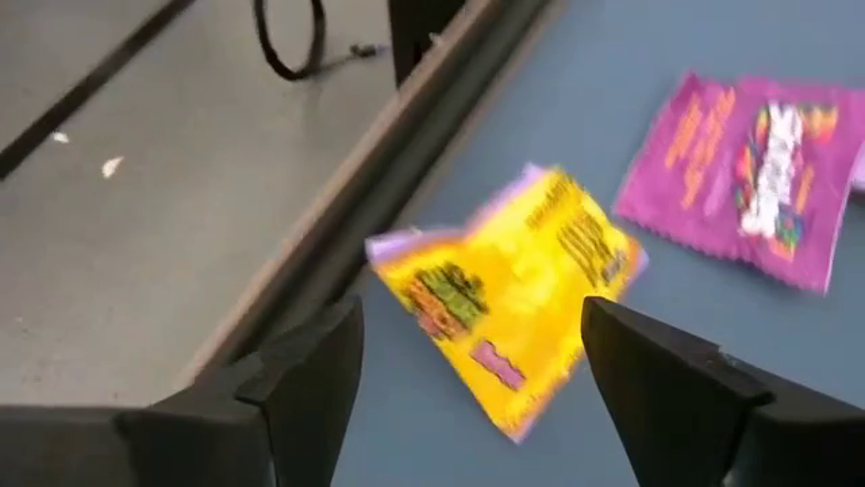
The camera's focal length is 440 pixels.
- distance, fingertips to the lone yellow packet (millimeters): 29
